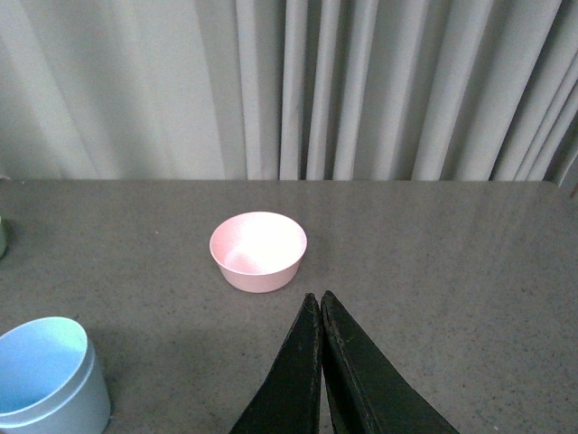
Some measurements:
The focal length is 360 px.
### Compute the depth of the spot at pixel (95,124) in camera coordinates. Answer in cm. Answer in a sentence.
I'd estimate 60.8 cm.

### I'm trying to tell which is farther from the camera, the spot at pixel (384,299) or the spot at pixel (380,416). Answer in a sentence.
The more distant is the spot at pixel (384,299).

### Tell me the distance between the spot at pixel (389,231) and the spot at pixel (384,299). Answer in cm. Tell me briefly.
Roughly 14.4 cm.

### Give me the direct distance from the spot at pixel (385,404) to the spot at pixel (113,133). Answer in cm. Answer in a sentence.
The distance is about 67.6 cm.

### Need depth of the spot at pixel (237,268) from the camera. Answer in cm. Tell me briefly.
47.1 cm from the camera.

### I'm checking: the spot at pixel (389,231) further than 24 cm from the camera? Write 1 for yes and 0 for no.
1

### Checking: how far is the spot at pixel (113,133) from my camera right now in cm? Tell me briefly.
Close to 62.5 cm.

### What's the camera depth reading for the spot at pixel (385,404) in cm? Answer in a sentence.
The depth is 6.1 cm.

